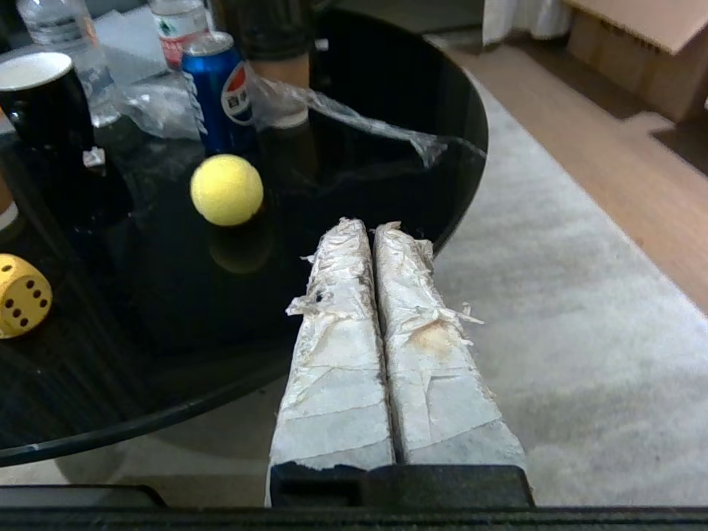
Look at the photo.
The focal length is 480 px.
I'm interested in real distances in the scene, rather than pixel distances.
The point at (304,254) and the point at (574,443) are 56.6 cm apart.
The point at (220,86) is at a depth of 48.9 cm.
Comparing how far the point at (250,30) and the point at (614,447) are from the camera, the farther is the point at (614,447).
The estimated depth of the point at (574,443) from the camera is 73.6 cm.
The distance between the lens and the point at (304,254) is 42.5 cm.
